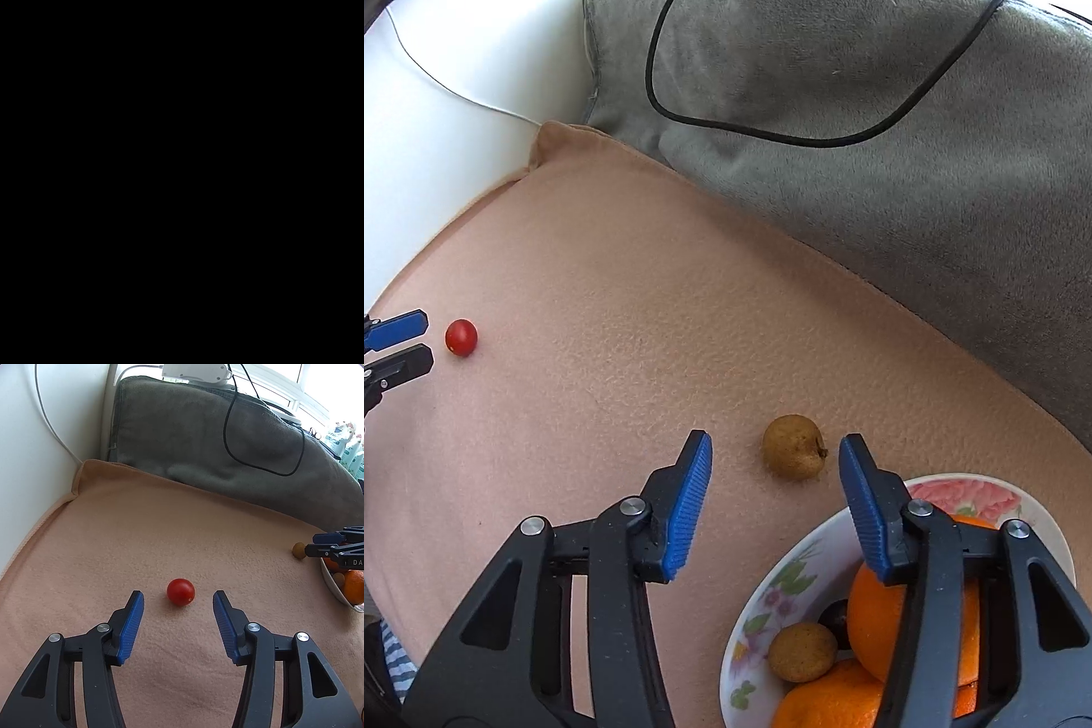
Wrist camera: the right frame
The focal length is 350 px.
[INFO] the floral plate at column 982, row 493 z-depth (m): 0.125
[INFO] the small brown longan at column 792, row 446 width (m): 0.028
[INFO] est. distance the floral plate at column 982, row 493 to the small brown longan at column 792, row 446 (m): 0.091
